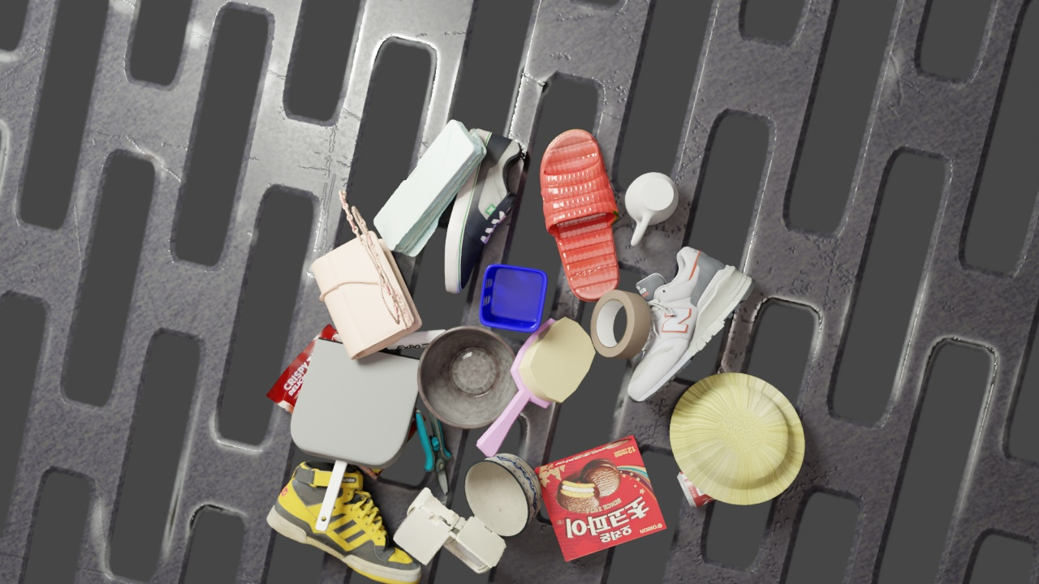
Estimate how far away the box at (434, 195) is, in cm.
102.6
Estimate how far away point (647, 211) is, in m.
1.00
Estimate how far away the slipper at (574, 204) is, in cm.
105.6
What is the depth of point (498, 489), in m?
1.03
